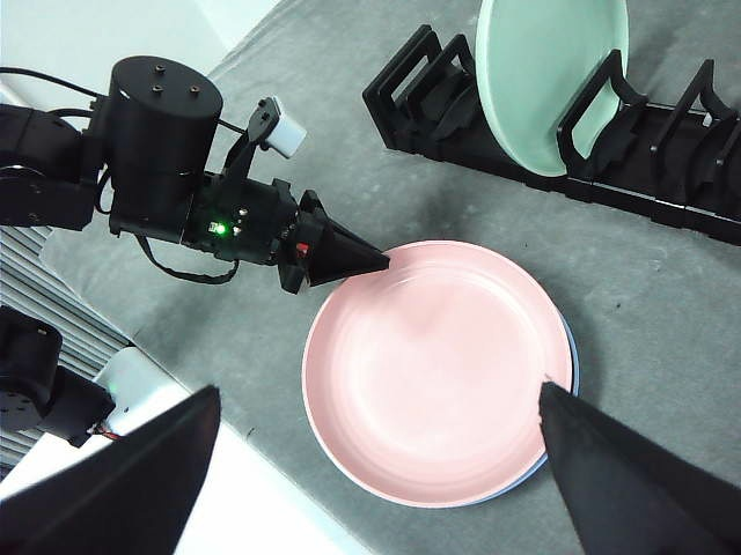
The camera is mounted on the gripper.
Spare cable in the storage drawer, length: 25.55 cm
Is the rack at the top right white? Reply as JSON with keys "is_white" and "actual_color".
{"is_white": false, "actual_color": "black"}
Left or right of the gripper: the pink plate near <441, 369>? Format: JSON
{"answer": "right"}
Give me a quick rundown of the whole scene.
A black robot arm reaches in from the left, its gripper tip at the rim of a pink plate that sits on top of a blue one on a grey surface. A light green plate stands in a black rack at the top right. Two dark, blurry fingers show at the bottom edge, likely from the gripper carrying this camera.
If the hand keeps moving straight where it points, how far until the fingertips are level with the pink plate near <441, 369>? [inches] Format: JSON
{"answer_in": 10.5}
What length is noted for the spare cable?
25.55 cm
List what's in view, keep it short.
robot arm with gripper, stacked plates, plate in a rack, grey surface, dark gripper fingers
